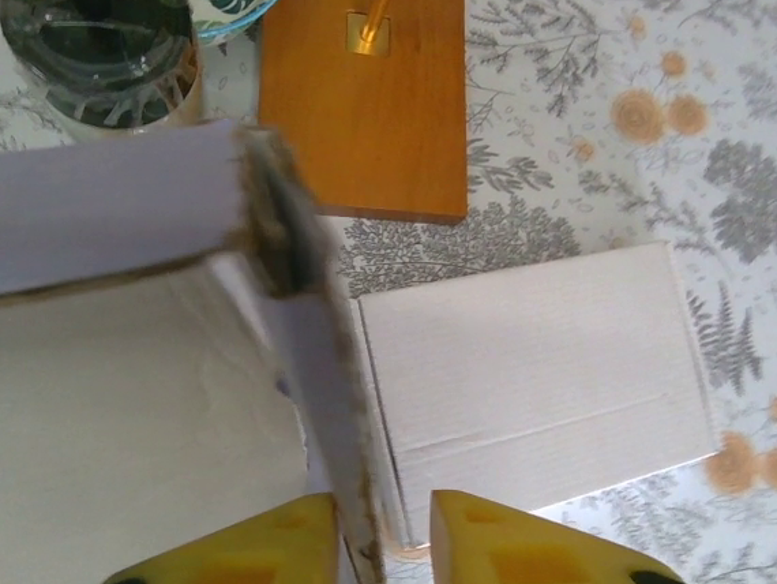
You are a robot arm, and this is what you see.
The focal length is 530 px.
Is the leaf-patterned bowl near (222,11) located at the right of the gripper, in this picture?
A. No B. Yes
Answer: A. No
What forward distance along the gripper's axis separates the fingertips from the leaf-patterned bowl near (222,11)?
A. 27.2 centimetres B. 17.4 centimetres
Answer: A. 27.2 centimetres
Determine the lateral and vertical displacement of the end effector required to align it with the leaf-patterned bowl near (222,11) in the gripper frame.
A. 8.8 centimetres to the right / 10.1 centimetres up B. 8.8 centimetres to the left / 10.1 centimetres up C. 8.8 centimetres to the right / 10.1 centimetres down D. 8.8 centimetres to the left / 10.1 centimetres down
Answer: B. 8.8 centimetres to the left / 10.1 centimetres up
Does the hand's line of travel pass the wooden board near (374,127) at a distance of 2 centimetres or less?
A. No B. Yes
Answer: A. No
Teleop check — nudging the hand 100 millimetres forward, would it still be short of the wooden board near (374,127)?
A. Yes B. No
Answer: A. Yes
